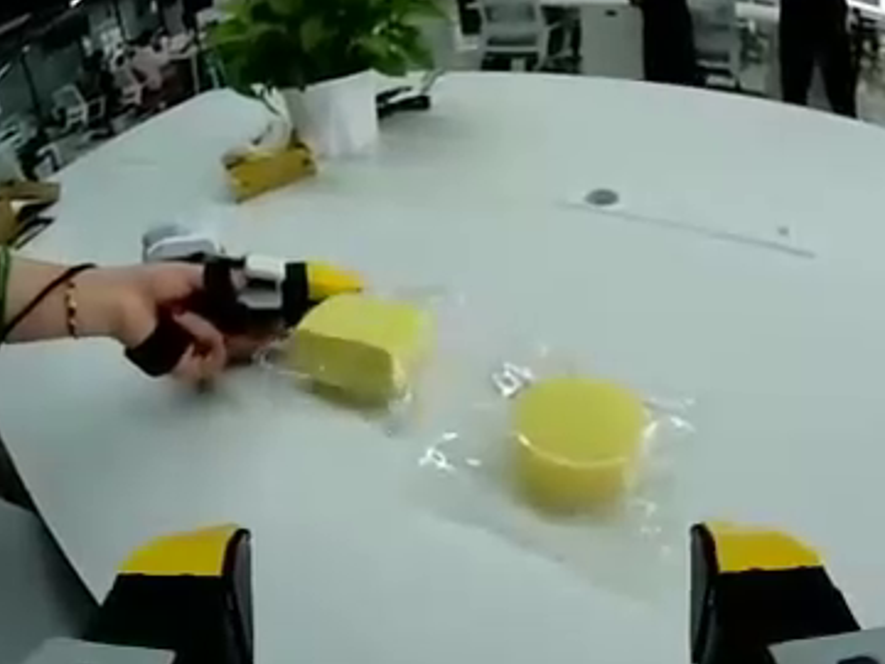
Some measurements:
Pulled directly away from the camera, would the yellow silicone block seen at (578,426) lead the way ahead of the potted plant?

no

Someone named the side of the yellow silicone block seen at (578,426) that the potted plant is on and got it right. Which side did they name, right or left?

left

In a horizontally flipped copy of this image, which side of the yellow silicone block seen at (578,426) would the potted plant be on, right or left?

right

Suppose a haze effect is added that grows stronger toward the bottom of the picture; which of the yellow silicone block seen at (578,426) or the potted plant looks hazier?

the yellow silicone block

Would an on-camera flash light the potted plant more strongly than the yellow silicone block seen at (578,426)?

no

